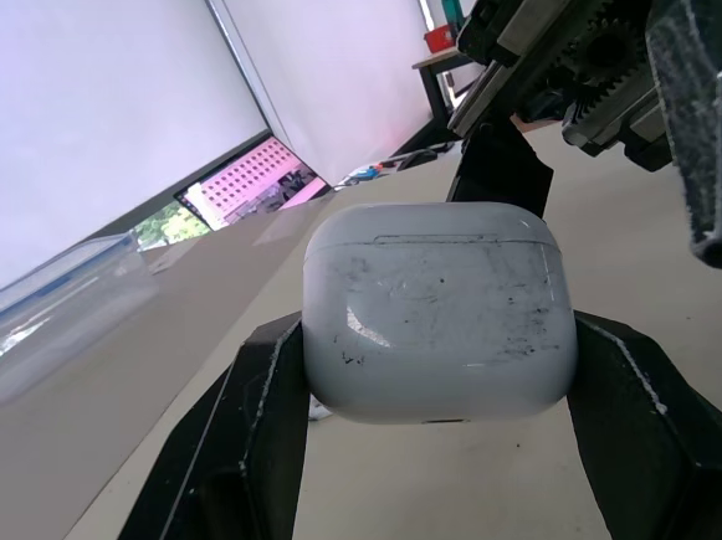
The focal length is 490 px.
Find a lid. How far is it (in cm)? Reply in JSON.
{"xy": [429, 221], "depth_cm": 9.6}
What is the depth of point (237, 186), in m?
1.031
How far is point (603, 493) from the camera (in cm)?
8.2
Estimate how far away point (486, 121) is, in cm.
12.4
